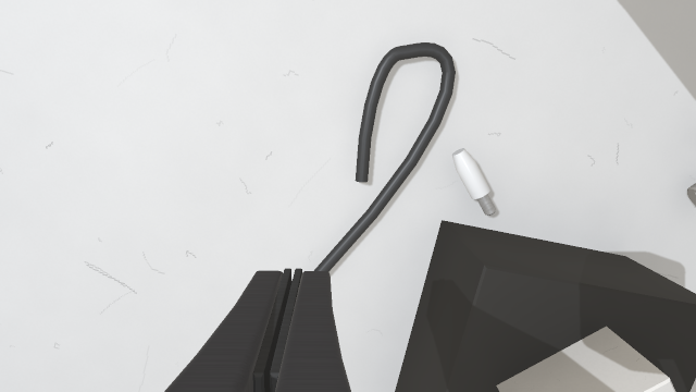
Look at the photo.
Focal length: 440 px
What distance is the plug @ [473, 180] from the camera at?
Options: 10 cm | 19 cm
19 cm

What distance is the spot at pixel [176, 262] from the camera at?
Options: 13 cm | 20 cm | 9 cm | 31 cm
20 cm

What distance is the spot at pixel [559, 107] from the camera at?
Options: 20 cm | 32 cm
20 cm

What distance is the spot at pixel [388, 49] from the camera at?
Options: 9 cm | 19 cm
19 cm

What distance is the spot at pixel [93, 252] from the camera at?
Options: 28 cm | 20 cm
20 cm

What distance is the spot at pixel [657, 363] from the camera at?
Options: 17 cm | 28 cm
17 cm

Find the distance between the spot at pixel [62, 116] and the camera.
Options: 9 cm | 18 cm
18 cm

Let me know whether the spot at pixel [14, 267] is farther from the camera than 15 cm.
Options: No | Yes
Yes

